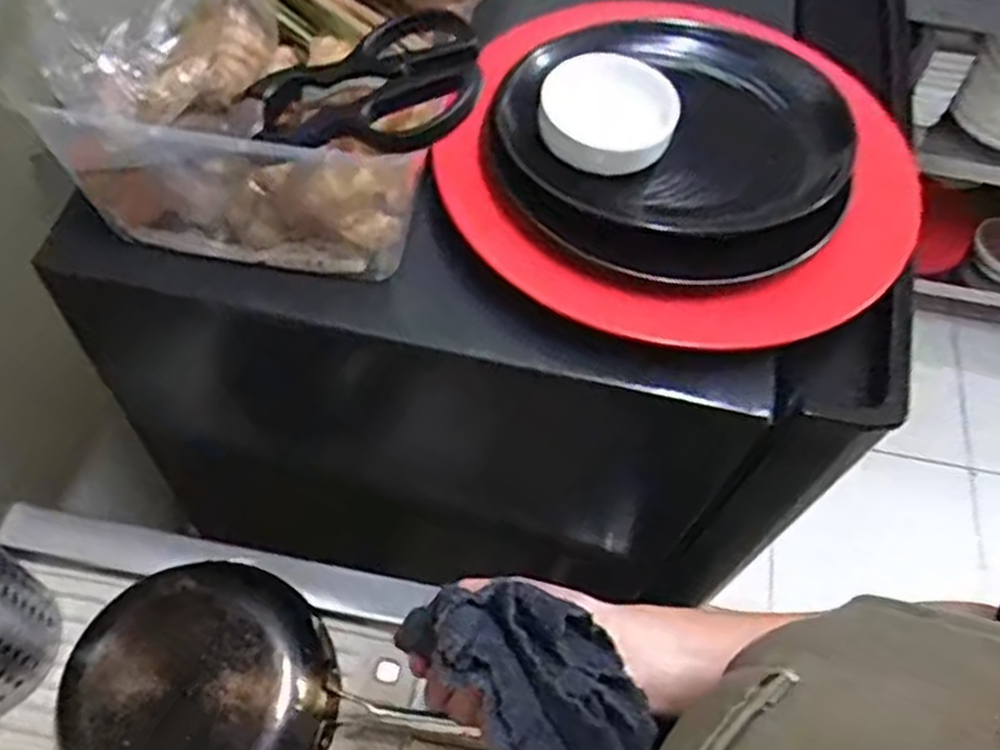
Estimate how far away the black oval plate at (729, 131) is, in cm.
45.2
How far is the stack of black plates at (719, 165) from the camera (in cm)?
44.8
